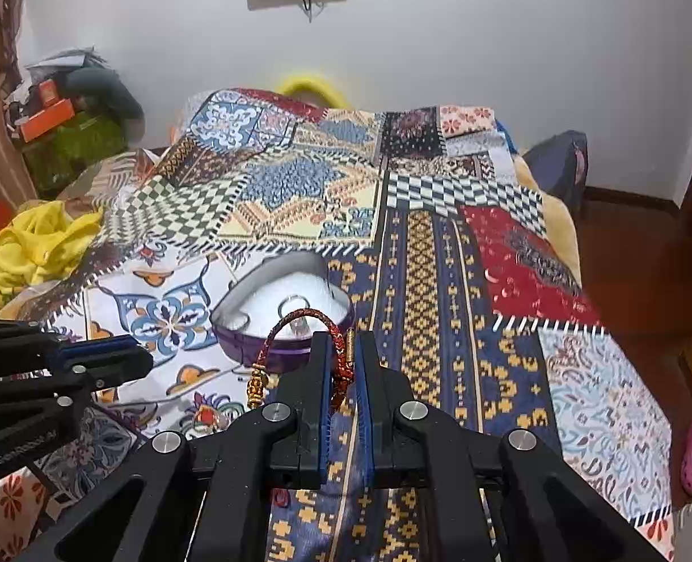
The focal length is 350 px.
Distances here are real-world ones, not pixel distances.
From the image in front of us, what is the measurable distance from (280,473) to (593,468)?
0.196m

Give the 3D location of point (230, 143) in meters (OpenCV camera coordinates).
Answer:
(-0.226, -0.266, 0.621)

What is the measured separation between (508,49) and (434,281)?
135.6cm

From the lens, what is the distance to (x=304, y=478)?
0.068 metres

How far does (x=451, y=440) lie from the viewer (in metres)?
0.070

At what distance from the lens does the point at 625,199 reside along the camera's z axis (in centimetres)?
142.3

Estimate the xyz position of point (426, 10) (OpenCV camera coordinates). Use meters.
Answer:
(0.326, -1.037, 1.034)

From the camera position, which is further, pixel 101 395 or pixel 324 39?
pixel 324 39

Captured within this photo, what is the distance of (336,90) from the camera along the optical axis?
1.323 metres

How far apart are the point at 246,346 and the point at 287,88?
4.570 feet

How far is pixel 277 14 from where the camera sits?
3.636 ft

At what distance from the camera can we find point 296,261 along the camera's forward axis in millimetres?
284

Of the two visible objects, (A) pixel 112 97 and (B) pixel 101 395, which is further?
(A) pixel 112 97

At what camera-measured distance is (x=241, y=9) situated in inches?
43.10

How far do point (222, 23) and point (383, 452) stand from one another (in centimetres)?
164.6

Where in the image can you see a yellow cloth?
[29, 245]

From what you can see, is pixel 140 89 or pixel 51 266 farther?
pixel 140 89

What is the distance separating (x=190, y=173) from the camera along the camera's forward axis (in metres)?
0.554
